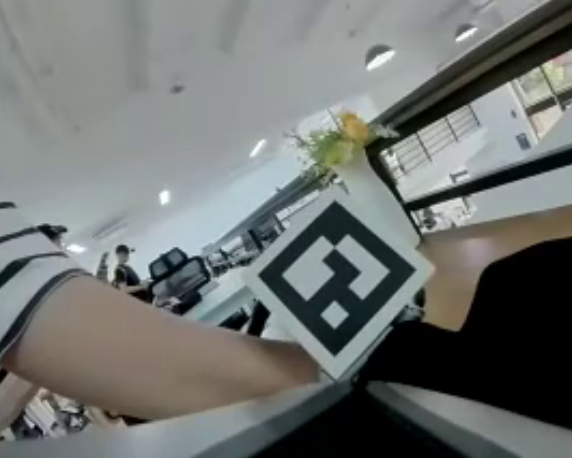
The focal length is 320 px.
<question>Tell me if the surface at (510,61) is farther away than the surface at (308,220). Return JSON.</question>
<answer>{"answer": true}</answer>
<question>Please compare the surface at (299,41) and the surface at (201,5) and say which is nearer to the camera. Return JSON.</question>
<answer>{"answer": "surface at (201,5)"}</answer>
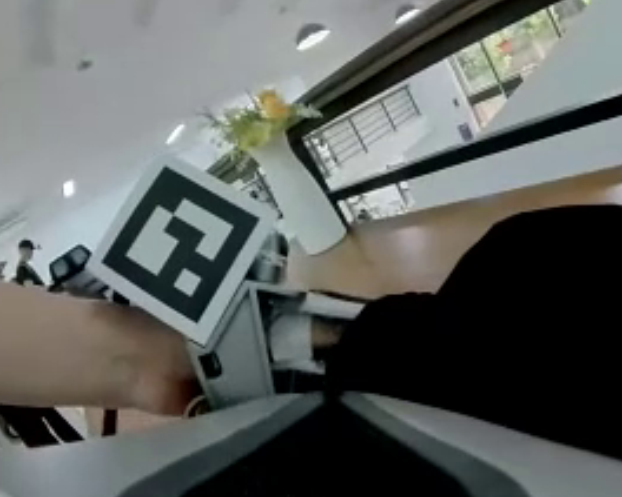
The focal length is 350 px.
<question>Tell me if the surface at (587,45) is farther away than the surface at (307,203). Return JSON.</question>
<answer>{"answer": true}</answer>
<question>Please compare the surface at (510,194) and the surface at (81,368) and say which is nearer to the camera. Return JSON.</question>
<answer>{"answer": "surface at (81,368)"}</answer>
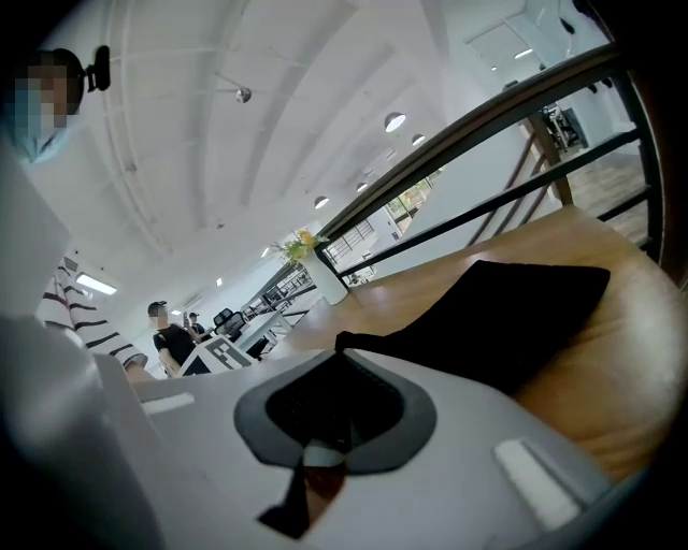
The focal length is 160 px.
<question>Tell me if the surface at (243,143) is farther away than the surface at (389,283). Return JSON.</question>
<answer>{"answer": true}</answer>
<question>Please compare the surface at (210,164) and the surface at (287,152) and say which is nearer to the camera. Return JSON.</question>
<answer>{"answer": "surface at (210,164)"}</answer>
